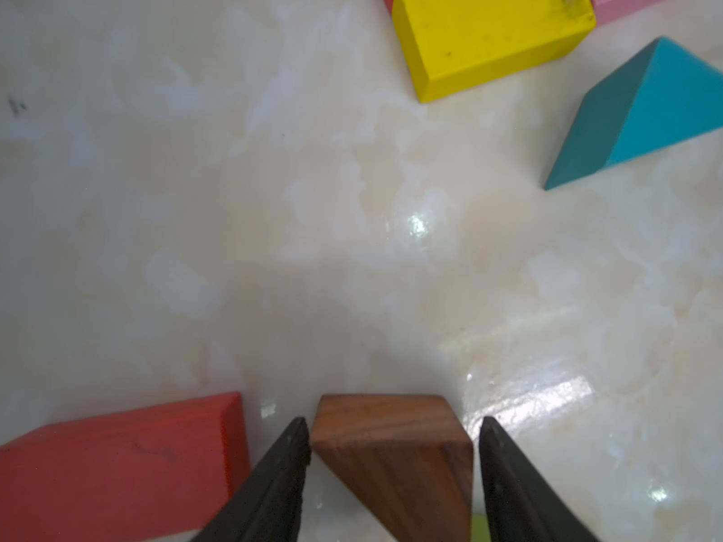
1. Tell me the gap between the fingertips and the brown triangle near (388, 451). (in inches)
0.7 in
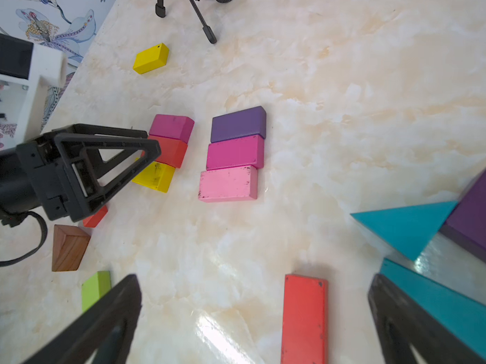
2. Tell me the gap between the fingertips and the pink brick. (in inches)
5.4 in
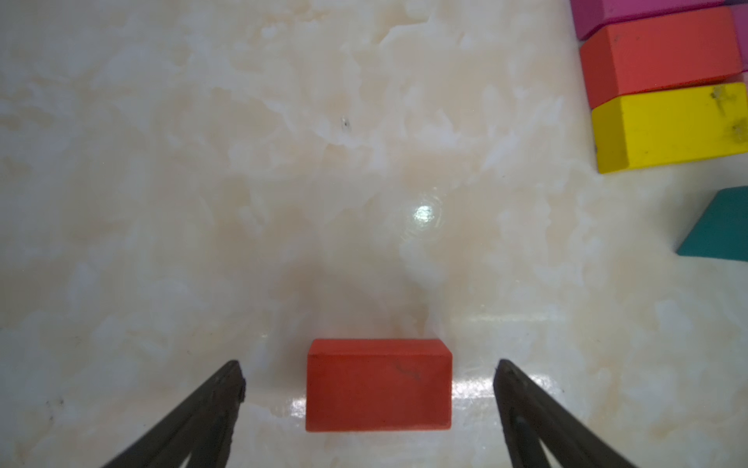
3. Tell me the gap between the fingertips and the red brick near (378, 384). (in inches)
0.6 in
